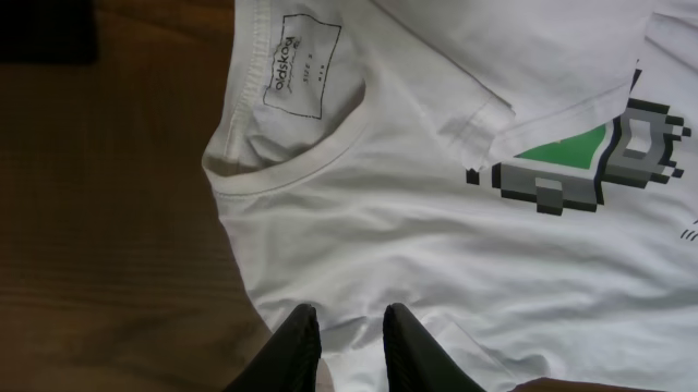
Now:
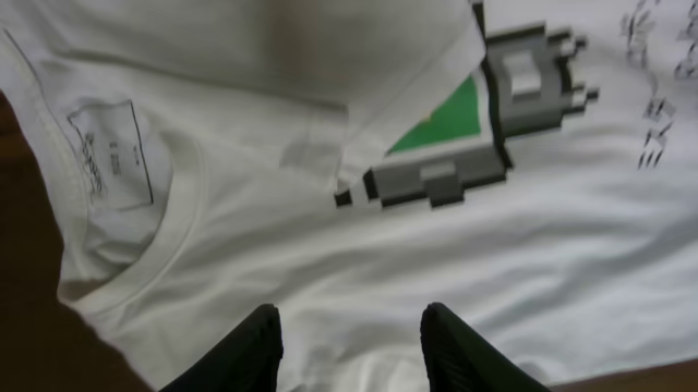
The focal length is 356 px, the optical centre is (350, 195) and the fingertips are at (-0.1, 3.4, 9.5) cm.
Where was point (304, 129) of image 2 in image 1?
[473, 111]
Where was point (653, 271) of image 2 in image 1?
[657, 318]
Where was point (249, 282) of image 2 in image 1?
[370, 216]
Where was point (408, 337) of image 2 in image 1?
[468, 304]
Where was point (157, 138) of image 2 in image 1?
[352, 67]
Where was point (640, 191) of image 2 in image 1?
[673, 255]
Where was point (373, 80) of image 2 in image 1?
[539, 96]
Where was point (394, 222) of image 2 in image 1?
[504, 211]
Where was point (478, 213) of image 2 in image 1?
[560, 228]
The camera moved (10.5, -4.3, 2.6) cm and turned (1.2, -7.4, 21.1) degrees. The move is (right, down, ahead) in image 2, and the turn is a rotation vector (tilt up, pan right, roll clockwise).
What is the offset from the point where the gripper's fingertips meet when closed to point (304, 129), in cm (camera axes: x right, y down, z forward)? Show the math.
In image 1: (473, 111)
Lens distortion: small
With the camera's turn undone = (473, 111) rotated by (-1.2, 7.4, -21.1) degrees = (485, 66)
Shift in x = 485 - 304 = 181 px
Pixels from centre = 485 - 350 = 135 px
Depth = (focal length * move right - pixels from centre * move ahead) / shift = (356 * 10.5 - 135 * 2.6) / 181 = (3738 - 351) / 181 = 3387 / 181 = 18.7 cm
Right of the camera = (x - centre x) * depth / focal length = (304 - 350) * 18.7 / 356 = -2.4 cm
Down from the camera = (y - centre y) * depth / focal length = (129 - 195) * 18.7 / 356 = -3.5 cm
From the fingertips = (right, down, depth) - fingertips = (-2.4, -3.5, 18.7) - (-0.1, 3.4, 9.5) = (-2.3, -6.9, 9.2) cm
If I closed now, would that point be between the fingertips? no
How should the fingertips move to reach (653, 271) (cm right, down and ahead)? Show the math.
In image 1: (657, 318)
Lens distortion: small
With the camera's turn undone = (657, 318) rotated by (-1.2, 7.4, -21.1) degrees = (779, 198)
Shift in x = 779 - 653 = 126 px
Pixels from centre = 779 - 350 = 429 px
Depth = (focal length * move right - pixels from centre * move ahead) / shift = (356 * 10.5 - 429 * 2.6) / 126 = (3738 - 1115.4) / 126 = 2622.6 / 126 = 20.8 cm
Right of the camera ~ 18.0 cm
Down from the camera ~ 4.5 cm
From the fingertips = (right, down, depth) - fingertips = (18.0, 4.5, 20.8) - (-0.1, 3.4, 9.5) = (18.1, 1.1, 11.3) cm
If I closed now, would that point be between the fingertips? no
